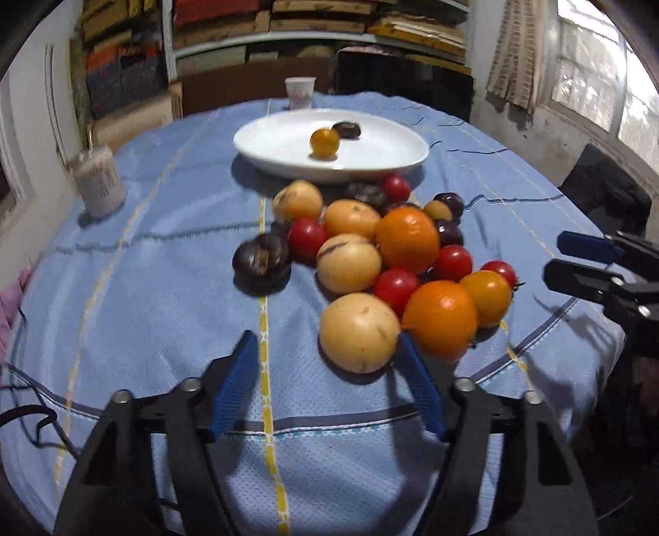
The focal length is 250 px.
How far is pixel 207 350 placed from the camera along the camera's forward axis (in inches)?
5.30

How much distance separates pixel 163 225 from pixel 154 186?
117 millimetres

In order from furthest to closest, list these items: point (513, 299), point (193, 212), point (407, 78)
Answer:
point (407, 78) > point (193, 212) > point (513, 299)

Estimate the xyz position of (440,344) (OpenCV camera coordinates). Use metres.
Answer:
(0.054, 0.034, 0.108)

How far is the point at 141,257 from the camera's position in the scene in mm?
187

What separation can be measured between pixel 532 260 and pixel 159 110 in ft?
5.211

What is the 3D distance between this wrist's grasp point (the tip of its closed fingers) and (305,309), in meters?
0.033

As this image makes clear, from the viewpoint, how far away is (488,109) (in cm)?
123.8

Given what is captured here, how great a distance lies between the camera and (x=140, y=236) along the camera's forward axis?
20.6cm

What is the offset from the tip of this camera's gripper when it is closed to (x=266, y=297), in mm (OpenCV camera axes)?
(-39, -18, 34)

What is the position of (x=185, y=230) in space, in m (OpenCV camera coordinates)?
(-0.132, -0.039, 0.212)

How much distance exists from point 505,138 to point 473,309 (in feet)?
5.997

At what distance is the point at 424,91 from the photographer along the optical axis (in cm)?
121.1

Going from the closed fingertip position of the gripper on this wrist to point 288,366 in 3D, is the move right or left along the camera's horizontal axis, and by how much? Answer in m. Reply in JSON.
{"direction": "left", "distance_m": 0.020}

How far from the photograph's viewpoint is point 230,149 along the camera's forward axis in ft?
1.144

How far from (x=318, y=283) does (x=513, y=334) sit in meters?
0.146

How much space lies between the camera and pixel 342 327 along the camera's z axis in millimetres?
119

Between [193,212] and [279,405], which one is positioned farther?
[193,212]

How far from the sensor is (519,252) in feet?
0.664

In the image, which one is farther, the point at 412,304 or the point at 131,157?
the point at 131,157

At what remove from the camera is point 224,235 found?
0.207 m

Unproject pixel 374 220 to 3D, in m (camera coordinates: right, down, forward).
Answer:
(0.036, -0.038, 0.182)

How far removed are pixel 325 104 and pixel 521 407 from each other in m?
0.721

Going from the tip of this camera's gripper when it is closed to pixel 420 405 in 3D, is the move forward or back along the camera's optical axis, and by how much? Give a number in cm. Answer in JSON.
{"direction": "back", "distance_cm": 5.1}

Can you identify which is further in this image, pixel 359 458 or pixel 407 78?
pixel 407 78

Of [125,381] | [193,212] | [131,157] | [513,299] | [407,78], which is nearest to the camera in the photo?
[125,381]

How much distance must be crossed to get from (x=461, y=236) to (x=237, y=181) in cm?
24.6
